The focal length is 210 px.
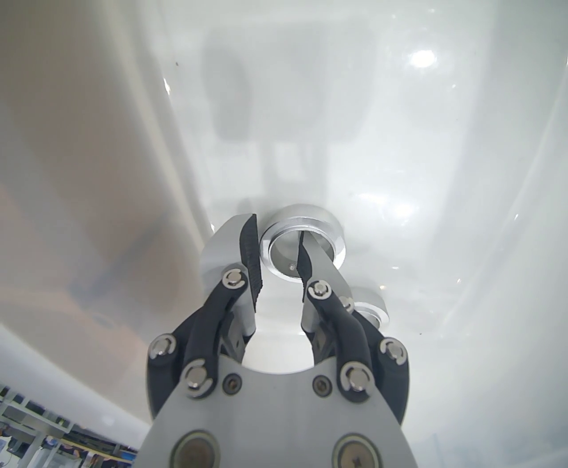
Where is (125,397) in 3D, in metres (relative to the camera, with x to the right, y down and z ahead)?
(-0.057, 0.060, 0.074)

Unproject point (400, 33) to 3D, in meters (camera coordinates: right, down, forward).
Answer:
(0.047, -0.076, 0.073)

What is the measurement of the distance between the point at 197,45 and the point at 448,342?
0.874 ft

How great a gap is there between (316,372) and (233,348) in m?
0.034

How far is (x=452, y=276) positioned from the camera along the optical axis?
13.6cm

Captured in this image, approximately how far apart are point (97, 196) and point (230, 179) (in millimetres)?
59

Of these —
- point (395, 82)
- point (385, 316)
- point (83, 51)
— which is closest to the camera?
point (83, 51)

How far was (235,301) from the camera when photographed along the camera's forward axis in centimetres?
8.4

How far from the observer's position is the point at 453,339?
0.566 ft

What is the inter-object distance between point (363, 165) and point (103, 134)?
0.357ft

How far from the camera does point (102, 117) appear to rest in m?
0.071

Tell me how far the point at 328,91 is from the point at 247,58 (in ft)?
0.116

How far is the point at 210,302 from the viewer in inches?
3.22

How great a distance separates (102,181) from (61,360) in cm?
5.8

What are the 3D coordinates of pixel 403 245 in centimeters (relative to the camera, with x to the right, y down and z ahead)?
(7.7, 0.5, 12.7)

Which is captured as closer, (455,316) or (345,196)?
(345,196)

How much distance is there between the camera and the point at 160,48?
0.269ft

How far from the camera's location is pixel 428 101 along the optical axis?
8.5 cm

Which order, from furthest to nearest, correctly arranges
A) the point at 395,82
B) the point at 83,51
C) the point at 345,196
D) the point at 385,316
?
the point at 385,316
the point at 345,196
the point at 395,82
the point at 83,51

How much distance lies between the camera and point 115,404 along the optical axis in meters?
0.070

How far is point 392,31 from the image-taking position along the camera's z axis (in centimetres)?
7.3

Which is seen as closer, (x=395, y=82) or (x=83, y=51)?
(x=83, y=51)
